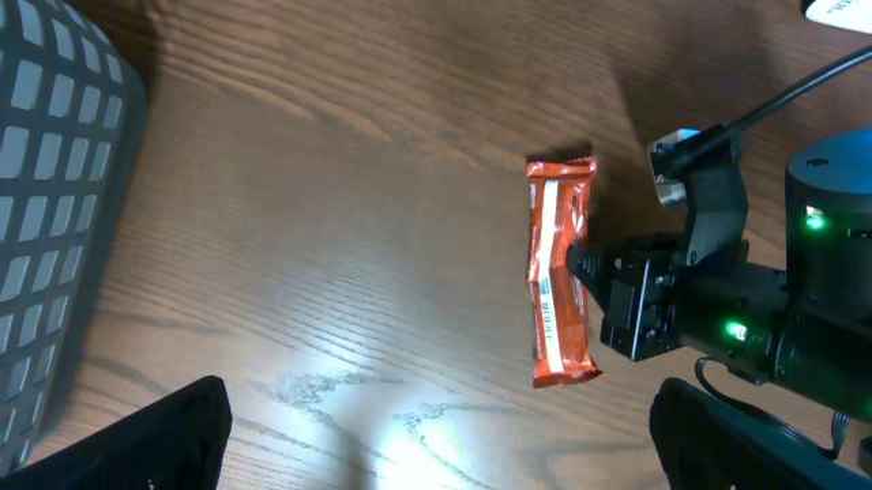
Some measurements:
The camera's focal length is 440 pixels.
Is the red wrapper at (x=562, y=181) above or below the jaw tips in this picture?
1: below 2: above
2
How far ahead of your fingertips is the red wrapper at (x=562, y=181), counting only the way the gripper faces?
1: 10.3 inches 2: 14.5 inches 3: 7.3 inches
1
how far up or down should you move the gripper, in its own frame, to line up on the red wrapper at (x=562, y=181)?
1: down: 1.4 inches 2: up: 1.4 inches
1
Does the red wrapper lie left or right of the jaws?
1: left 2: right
2
